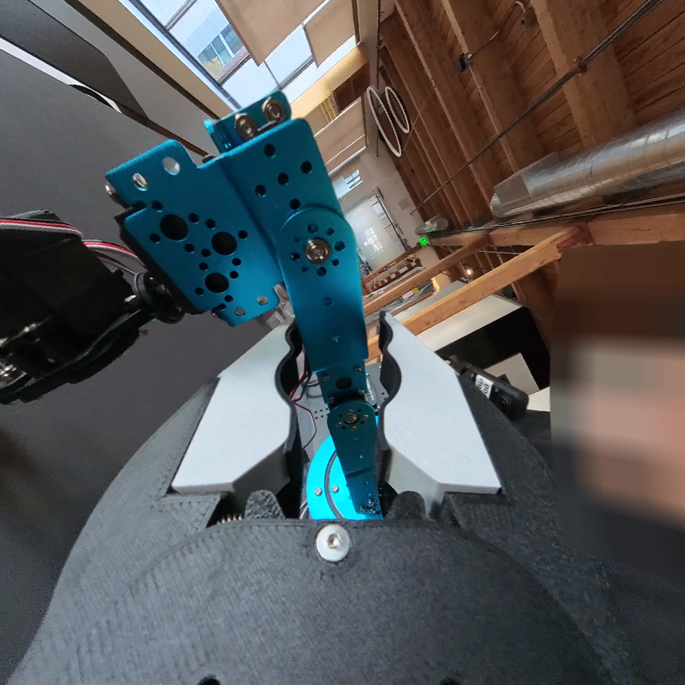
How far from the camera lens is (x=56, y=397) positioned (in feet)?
0.531

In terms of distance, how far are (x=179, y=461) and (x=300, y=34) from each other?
6689mm

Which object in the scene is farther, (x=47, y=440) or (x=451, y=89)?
(x=451, y=89)

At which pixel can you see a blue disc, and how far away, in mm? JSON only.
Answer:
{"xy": [321, 493], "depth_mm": 242}

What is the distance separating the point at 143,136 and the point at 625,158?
253.7cm

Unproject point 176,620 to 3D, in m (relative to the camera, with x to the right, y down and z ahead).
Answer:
(-0.024, 0.040, 0.042)

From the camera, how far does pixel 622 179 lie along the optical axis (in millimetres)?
1821

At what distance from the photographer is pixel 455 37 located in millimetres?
3826

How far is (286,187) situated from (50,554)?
7.45 inches

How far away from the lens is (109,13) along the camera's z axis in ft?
8.765

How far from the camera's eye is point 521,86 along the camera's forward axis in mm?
3188

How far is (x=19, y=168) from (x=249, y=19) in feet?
17.687

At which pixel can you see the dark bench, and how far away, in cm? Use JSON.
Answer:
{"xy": [74, 147], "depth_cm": 27.1}

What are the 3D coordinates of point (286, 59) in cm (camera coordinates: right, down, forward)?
(-94.4, -475.8, 483.0)

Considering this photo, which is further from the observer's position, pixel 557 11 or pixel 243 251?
pixel 557 11

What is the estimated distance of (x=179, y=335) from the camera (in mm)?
267

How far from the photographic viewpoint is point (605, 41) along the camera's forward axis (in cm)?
163.4

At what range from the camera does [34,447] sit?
0.144m

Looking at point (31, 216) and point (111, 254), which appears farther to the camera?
point (111, 254)
